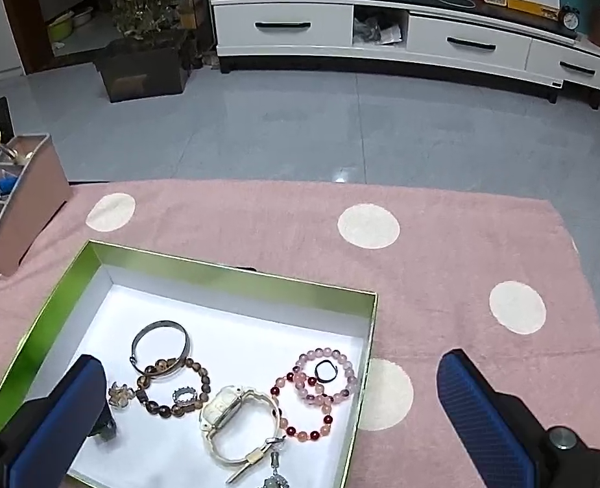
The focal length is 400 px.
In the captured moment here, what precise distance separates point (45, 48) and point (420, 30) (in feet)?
7.793

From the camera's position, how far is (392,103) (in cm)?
153.7

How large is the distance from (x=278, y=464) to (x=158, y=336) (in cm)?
16.7

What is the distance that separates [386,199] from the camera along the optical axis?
0.490 m

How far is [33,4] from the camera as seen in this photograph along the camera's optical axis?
1832mm

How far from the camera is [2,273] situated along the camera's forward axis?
403 mm

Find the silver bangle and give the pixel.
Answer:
(160, 337)

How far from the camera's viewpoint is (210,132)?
139.5 centimetres

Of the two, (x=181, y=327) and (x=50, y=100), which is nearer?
(x=181, y=327)

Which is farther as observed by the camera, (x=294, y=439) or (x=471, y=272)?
(x=471, y=272)

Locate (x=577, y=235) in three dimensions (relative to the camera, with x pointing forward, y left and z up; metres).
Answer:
(1.066, -0.901, 0.024)

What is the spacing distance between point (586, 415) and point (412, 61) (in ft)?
5.414

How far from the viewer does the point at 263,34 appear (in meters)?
1.560

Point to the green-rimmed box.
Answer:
(348,418)

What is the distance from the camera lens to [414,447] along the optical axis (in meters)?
0.293

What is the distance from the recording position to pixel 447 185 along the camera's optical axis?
3.948ft

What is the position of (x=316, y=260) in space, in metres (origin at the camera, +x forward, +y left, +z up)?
(0.429, -0.018, -0.018)

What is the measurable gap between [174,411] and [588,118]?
2.195 meters

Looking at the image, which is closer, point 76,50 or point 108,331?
point 108,331
